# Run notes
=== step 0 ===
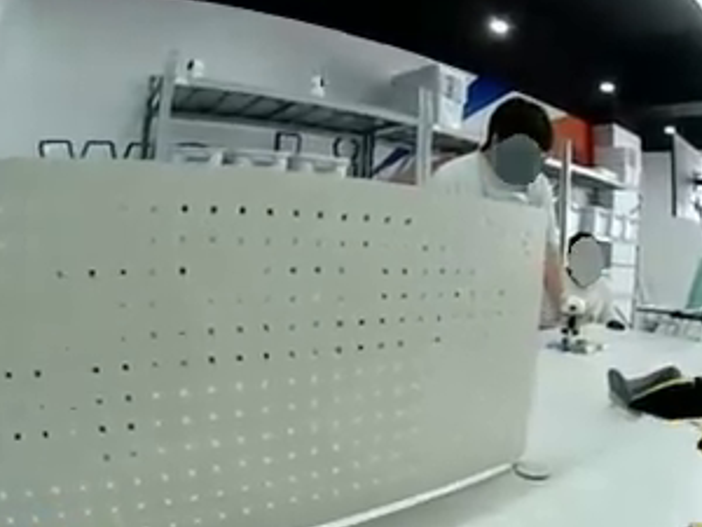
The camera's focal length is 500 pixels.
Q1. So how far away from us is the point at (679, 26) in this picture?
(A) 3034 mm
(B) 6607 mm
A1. A

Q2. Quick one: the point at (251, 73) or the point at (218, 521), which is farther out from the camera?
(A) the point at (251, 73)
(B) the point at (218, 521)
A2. A

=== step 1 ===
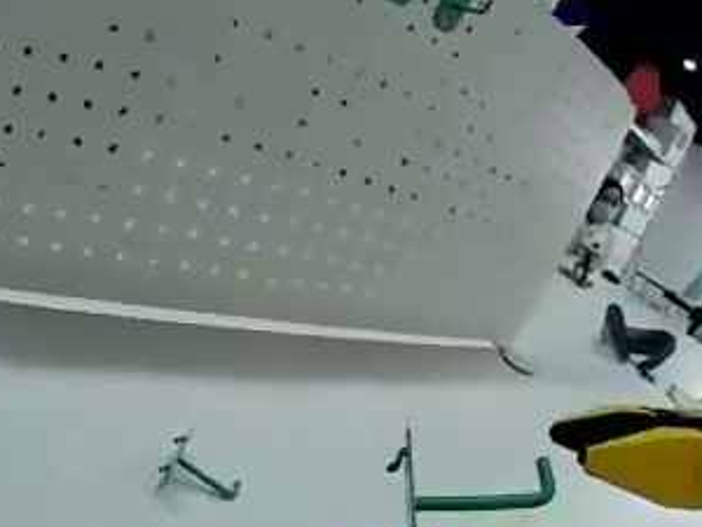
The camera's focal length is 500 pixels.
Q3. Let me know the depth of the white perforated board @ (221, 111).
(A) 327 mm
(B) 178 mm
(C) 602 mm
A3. A

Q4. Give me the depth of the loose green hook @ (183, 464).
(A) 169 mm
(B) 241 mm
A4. B

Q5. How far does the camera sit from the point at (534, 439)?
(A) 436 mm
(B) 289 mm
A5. A

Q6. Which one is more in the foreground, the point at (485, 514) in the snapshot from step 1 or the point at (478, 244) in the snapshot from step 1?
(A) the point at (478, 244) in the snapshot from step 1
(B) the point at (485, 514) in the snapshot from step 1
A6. B

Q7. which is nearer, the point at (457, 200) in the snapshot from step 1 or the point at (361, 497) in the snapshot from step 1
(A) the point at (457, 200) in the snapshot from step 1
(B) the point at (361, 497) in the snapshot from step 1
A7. B

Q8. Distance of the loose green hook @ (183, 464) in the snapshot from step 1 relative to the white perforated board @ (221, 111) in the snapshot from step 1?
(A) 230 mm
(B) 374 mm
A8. A

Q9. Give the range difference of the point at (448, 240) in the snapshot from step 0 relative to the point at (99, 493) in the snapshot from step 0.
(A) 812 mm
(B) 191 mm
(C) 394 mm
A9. B

